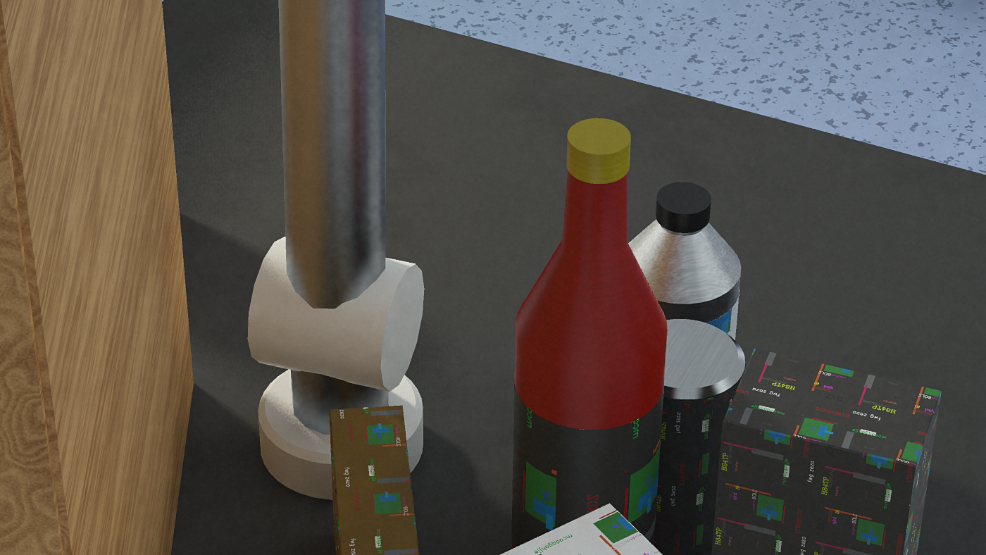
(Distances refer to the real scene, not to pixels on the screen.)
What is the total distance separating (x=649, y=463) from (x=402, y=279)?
0.590 feet

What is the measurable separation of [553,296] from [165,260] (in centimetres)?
24.6

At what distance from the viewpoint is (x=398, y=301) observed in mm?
1405

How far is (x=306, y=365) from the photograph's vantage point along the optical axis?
1418 millimetres

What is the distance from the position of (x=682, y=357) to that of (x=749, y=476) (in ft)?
0.325

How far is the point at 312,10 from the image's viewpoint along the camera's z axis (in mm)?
1292

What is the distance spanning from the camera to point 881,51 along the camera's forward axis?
317.7 centimetres

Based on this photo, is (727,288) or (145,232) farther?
(727,288)

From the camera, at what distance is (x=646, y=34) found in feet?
10.508

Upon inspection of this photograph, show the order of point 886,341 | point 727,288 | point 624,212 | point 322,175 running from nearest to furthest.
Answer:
point 624,212, point 322,175, point 727,288, point 886,341

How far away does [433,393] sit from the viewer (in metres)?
1.535

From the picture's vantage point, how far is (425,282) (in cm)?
161.8

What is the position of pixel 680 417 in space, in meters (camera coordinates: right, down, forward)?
(0.099, 0.073, 1.359)

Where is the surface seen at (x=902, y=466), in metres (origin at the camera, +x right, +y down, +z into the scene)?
(0.199, 0.092, 1.259)

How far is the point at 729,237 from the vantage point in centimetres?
165.8

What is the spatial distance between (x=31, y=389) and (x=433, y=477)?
1.620ft

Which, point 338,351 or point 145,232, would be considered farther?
point 338,351

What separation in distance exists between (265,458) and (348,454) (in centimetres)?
12.9

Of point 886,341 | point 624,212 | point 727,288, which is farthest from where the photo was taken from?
point 886,341

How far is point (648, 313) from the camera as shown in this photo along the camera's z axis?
1.271 metres

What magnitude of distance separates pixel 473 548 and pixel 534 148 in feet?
1.264

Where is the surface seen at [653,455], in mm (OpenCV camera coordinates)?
(82, 91, 1321)

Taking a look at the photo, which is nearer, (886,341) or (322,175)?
(322,175)
